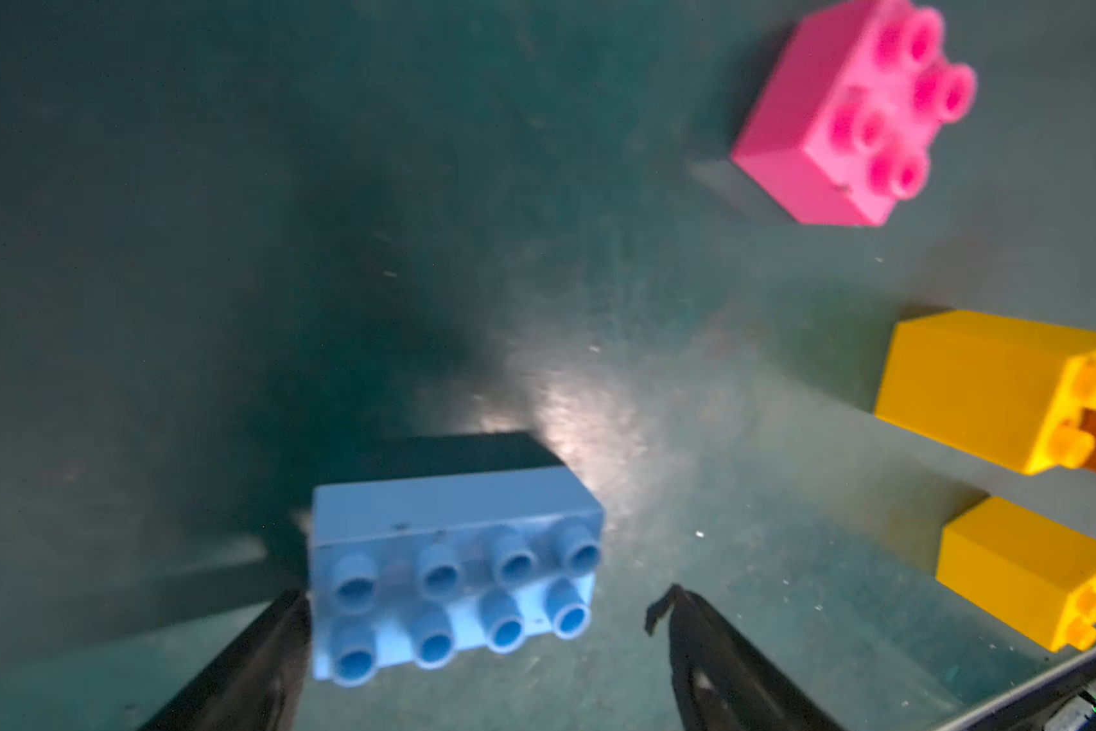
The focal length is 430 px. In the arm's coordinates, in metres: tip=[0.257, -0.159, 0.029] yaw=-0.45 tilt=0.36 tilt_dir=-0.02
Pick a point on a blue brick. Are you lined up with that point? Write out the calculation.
Blue brick: at (451, 573)
Spot straight below the gripper: (489, 620)
Error right in the picture ≈ -0.009 m
Error up in the picture ≈ 0.017 m
Picture right, in the arm's axes = (cos(yaw), sin(yaw)) = (cos(-0.45), sin(-0.45)) = (0.900, -0.435)
Picture up, in the arm's axes = (-sin(yaw), cos(yaw)) = (0.435, 0.900)
Move = error right × picture right + error up × picture up = -0.009 × (0.900, -0.435) + 0.017 × (0.435, 0.900) = (-0.001, 0.019) m
New position = tip + move = (0.257, -0.159) + (-0.001, 0.019) = (0.256, -0.140) m
Distance to move = √((-0.001)² + 0.019²) = 0.019 m
Lined up (within 0.02 m)? 0.019 < 0.02, so yes
